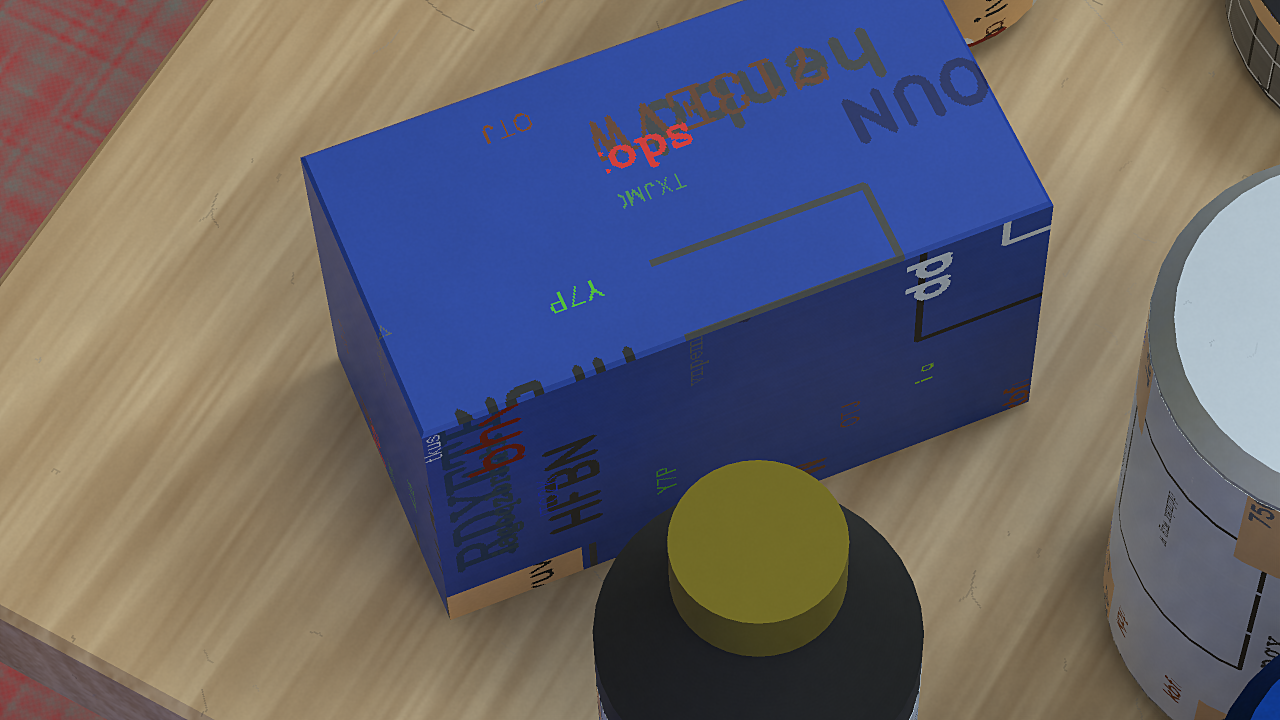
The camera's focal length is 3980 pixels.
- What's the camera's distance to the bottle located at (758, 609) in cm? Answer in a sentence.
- The camera is 65.1 cm from the bottle located at (758, 609).
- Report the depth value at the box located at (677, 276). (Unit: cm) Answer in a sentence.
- The box located at (677, 276) sits about 72.6 cm away.
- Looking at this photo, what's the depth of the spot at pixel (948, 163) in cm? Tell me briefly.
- Close to 73.6 cm.
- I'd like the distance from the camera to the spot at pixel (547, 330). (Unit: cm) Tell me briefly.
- 72.1 cm, roughly.
